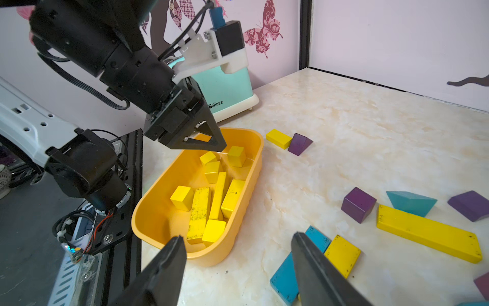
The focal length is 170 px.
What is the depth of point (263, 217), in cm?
28.3
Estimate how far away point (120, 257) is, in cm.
28.0
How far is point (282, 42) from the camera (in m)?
0.692
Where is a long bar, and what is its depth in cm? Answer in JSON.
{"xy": [429, 234], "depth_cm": 20.9}
